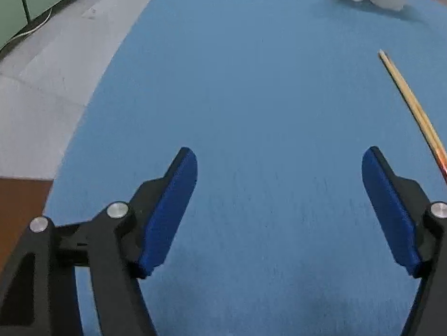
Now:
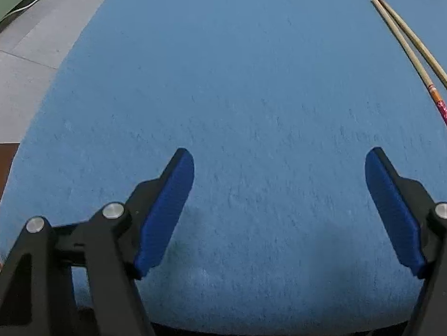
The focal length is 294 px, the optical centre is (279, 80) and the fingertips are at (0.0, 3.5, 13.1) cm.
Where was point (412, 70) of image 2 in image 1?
[415, 126]
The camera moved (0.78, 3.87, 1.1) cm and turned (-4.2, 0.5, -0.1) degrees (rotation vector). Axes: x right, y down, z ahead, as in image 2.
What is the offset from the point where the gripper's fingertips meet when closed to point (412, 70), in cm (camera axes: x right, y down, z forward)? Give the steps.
Match in image 1: (415, 126)
Lens distortion: too large to triangulate
Depth by eye ≈ 25.1 cm
Right of the camera ≈ 12.2 cm
Down from the camera ≈ -0.8 cm
From the fingertips = (right, down, depth) − fingertips = (12.2, -0.8, 25.1) − (0.0, 3.5, 13.1) = (12.2, -4.3, 12.0) cm
Would closing now pinch that exact spot? no
